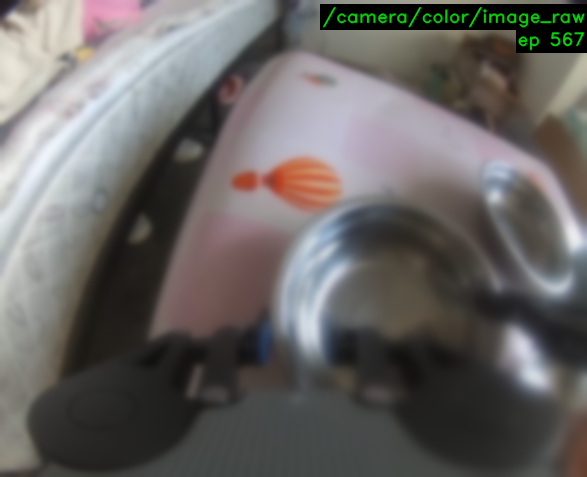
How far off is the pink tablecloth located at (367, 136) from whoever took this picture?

29.0 cm.

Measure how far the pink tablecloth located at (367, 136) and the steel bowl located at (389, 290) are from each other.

19.1 cm.

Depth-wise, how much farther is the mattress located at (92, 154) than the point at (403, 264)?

12.3 cm.

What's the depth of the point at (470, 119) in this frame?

105.9 cm.

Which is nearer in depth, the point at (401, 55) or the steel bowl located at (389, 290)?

The steel bowl located at (389, 290).

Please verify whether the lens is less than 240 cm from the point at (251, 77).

Yes.

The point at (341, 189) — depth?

24.4 cm.

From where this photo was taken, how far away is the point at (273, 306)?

13.3 cm.

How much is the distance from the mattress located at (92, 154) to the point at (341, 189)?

37.1 cm.

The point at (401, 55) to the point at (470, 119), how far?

58.5 cm.

